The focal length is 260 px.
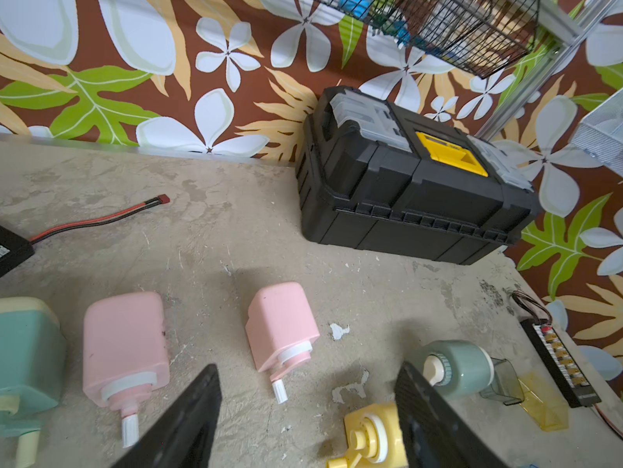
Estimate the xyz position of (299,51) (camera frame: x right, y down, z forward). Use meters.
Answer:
(-0.020, -0.282, 0.429)

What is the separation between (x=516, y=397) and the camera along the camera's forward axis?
381 millimetres

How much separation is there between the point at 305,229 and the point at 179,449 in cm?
37.6

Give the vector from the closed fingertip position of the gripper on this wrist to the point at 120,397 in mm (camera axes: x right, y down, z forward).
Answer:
(-137, 60, 93)

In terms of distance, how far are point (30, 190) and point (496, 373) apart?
2.282 ft

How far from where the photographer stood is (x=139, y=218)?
352 mm

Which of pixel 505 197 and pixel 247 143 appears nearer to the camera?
pixel 505 197

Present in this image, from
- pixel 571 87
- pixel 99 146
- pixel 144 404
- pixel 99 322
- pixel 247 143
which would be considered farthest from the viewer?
pixel 571 87

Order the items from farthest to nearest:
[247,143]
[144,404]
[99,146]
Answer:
[247,143] > [99,146] > [144,404]

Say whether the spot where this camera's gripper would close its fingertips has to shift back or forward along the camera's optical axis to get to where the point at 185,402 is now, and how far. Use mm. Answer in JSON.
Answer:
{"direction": "back", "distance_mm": 25}

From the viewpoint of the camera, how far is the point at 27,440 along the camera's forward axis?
0.196m

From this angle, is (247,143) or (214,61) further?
(247,143)

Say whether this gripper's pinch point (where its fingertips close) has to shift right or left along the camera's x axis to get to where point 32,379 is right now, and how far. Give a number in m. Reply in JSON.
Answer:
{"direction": "left", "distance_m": 0.189}

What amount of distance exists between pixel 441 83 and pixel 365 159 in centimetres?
40.2

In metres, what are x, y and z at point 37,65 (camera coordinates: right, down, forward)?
(-0.354, -0.204, 0.335)

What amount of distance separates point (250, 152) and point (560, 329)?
0.756 metres

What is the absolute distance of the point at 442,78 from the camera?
56.7cm

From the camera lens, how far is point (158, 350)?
0.208m

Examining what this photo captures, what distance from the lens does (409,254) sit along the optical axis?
1.656 ft

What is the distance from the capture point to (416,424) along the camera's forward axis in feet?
0.258

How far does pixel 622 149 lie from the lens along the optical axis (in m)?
0.445

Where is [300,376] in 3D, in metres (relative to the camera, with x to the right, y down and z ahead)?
(-0.013, 0.157, 0.311)

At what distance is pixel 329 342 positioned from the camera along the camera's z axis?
1.145 feet

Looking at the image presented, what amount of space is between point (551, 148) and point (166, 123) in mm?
856

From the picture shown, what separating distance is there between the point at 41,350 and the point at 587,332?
0.917 meters

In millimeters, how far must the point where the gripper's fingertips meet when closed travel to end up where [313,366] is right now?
249

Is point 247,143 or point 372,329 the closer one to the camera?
point 372,329
